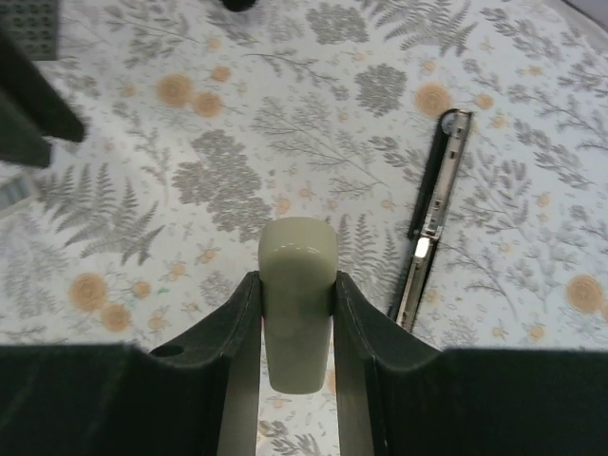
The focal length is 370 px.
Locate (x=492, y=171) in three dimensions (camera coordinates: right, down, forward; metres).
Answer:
(0.206, -0.066, 0.405)

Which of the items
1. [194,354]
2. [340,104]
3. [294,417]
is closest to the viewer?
[194,354]

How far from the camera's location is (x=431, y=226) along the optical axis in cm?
37.0

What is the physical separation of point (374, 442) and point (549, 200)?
429 millimetres

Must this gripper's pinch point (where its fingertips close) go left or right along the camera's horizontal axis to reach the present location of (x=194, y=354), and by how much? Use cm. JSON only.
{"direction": "left", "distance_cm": 1.9}

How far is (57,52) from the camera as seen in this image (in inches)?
16.47

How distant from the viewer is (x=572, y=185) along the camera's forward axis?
1.324 feet

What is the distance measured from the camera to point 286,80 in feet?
1.365

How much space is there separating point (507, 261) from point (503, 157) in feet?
0.376

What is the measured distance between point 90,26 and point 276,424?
486mm

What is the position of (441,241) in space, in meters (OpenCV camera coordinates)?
(0.146, 0.010, 0.398)

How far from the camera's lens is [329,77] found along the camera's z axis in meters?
0.417

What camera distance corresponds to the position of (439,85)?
0.416 metres

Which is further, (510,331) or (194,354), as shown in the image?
(510,331)

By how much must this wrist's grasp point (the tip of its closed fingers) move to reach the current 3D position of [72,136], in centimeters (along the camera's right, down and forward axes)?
(-15.5, -8.4, 10.0)

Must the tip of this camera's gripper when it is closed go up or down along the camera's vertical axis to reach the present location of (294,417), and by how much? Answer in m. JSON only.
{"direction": "down", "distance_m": 0.170}

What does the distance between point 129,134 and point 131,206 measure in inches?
3.19

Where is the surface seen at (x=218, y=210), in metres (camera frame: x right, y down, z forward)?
(-0.092, -0.023, 0.401)

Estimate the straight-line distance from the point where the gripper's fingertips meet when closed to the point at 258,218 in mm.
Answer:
258

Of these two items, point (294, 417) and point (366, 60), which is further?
point (366, 60)

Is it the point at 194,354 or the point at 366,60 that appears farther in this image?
the point at 366,60

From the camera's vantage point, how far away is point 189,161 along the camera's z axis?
0.407 m

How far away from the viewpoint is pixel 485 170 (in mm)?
405

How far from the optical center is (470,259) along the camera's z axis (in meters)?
0.395

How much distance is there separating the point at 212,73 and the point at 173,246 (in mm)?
198

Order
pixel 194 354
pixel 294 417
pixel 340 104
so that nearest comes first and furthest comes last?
1. pixel 194 354
2. pixel 294 417
3. pixel 340 104
